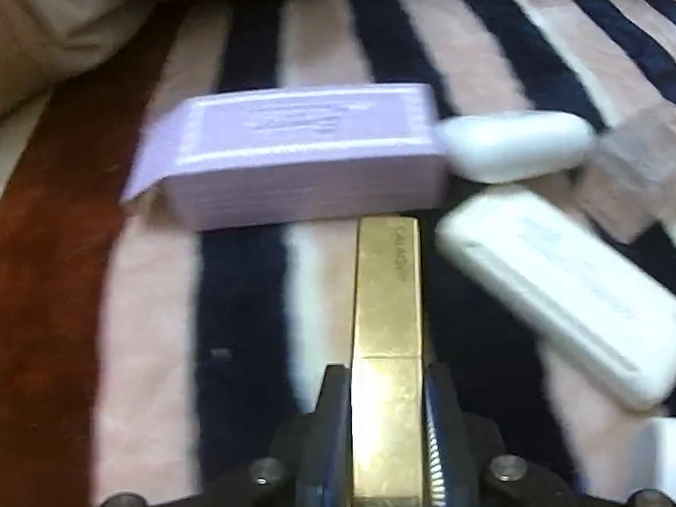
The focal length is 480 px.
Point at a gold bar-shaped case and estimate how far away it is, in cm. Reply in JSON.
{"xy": [389, 442], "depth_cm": 10.0}
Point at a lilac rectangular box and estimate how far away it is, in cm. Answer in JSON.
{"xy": [329, 150], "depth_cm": 14.4}
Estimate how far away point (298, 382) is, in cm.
13.0
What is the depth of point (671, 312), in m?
0.123
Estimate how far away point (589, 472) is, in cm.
11.3
